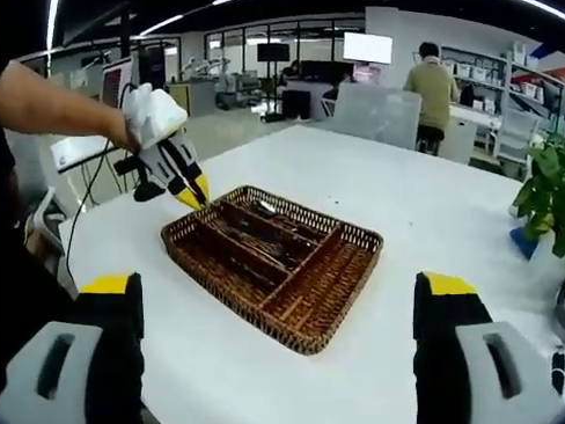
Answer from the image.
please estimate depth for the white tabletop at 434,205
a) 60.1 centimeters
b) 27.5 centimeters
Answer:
a
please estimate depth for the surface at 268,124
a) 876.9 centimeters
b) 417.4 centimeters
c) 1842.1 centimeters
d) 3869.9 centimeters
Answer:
b
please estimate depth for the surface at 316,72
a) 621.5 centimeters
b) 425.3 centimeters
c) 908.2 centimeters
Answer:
b
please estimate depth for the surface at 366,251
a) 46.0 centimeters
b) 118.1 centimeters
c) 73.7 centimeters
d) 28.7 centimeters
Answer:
a
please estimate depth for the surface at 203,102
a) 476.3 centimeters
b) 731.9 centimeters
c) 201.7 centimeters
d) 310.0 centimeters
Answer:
a
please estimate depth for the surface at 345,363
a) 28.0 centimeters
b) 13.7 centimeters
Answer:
a
